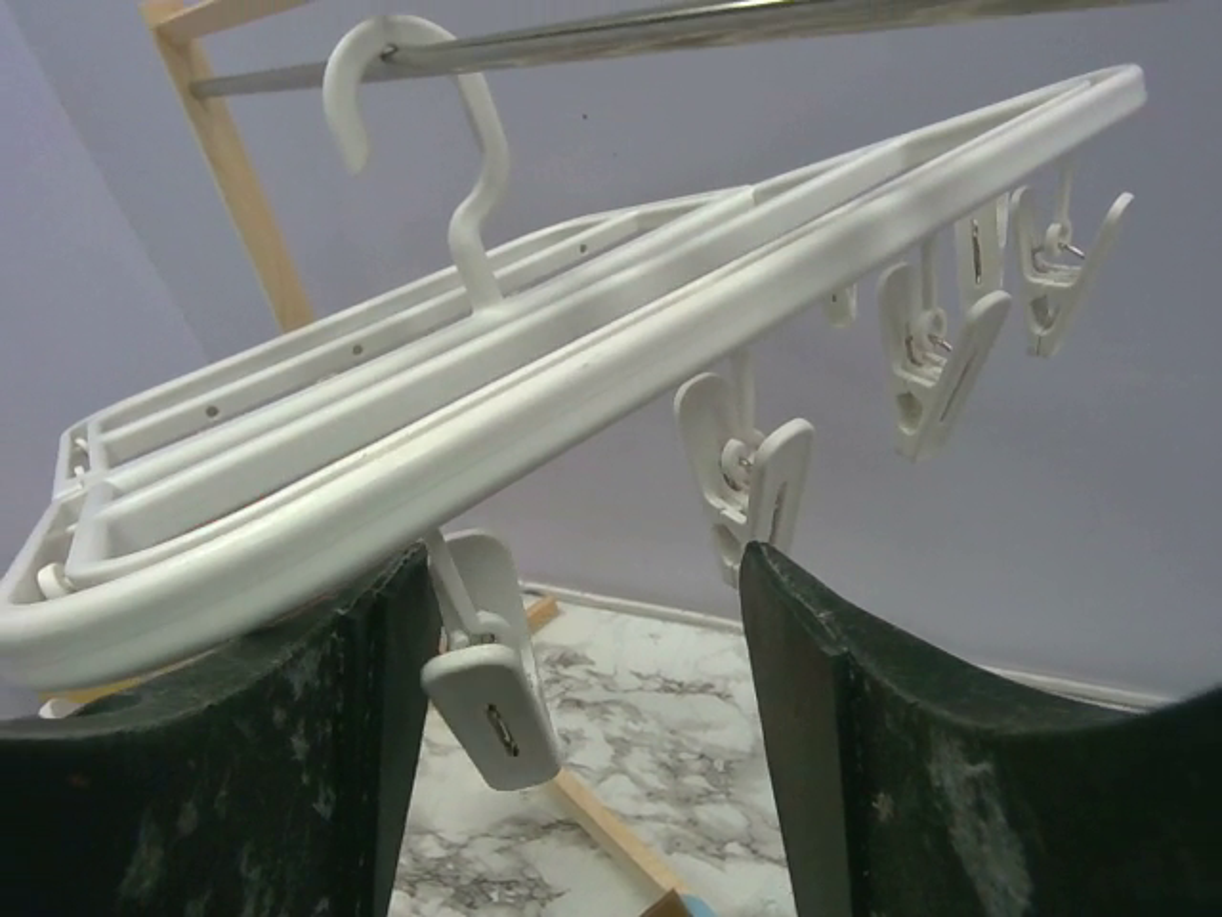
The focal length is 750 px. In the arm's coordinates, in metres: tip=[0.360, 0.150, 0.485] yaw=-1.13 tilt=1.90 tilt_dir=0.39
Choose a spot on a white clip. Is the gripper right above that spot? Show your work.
White clip: at (736, 453)
Where the gripper would land: (587, 562)
Error right in the image ≈ 0.034 m
Error up in the image ≈ 0.030 m
Image right, in the arm's axes = (cos(yaw), sin(yaw)) = (cos(-1.13), sin(-1.13)) = (0.427, -0.904)
Image up, in the arm's axes = (-sin(yaw), cos(yaw)) = (0.904, 0.427)
Move = error right * image right + error up * image up = 0.034 * (0.427, -0.904) + 0.030 * (0.904, 0.427) = (0.042, -0.018) m
Goal = tip + move = (0.360, 0.150) + (0.042, -0.018) = (0.402, 0.132) m
Length of the move = sqrt(0.042^2 + (-0.018)^2) = 0.046 m
Lined up (within 0.02 m)? 0.046 >= 0.02, so no
